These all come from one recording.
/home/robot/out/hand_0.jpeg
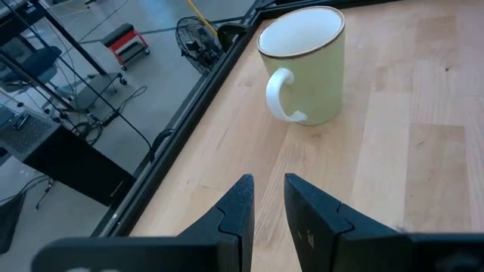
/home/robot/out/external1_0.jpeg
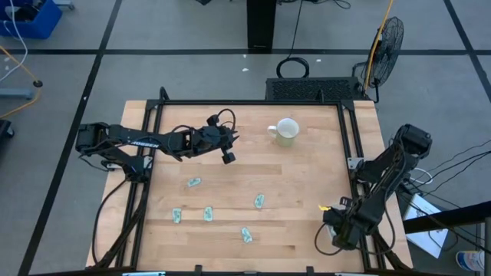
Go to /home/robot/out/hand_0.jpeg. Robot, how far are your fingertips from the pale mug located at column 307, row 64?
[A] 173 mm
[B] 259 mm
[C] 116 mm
[A] 173 mm
